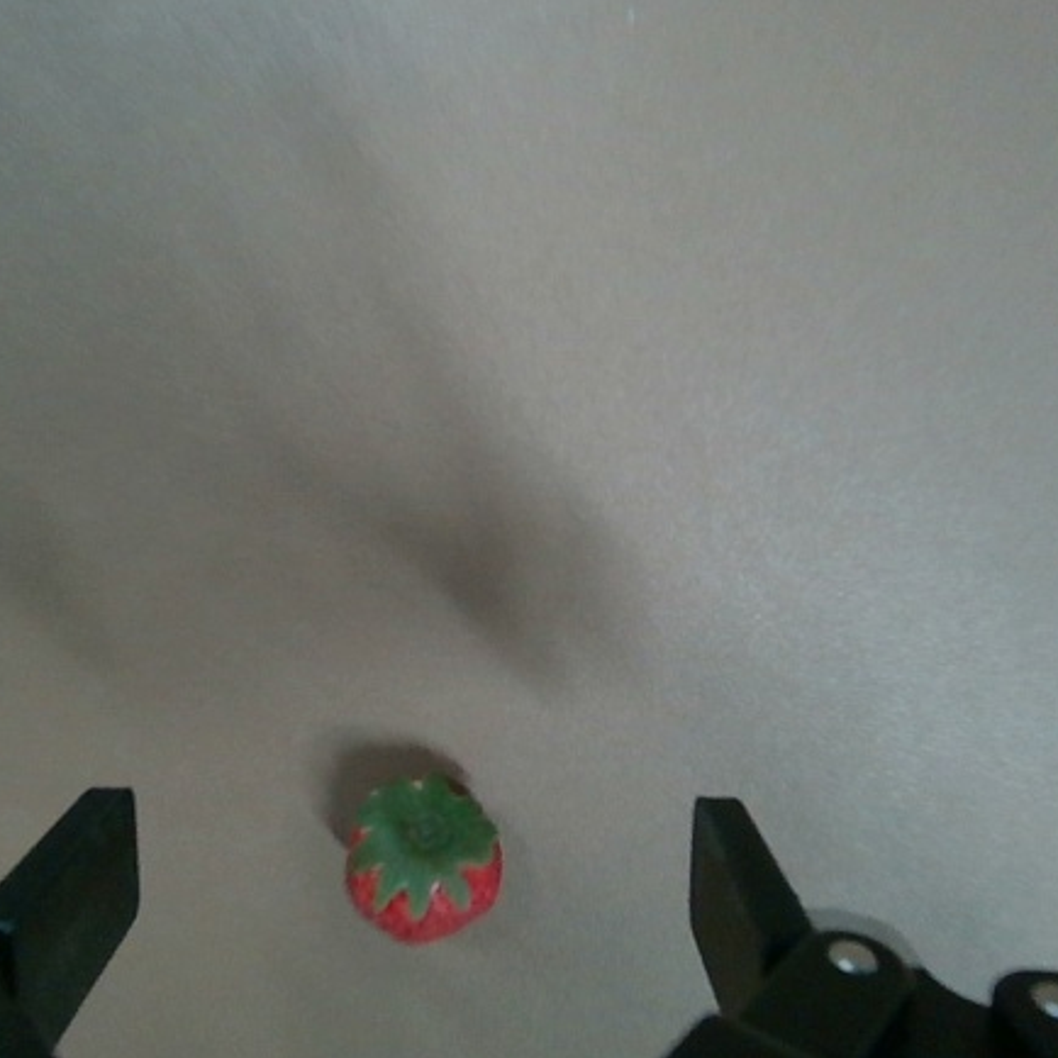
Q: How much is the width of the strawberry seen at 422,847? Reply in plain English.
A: 0.031 m wide.
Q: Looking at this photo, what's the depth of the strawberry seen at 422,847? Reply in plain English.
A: Estimated at 0.193 m.
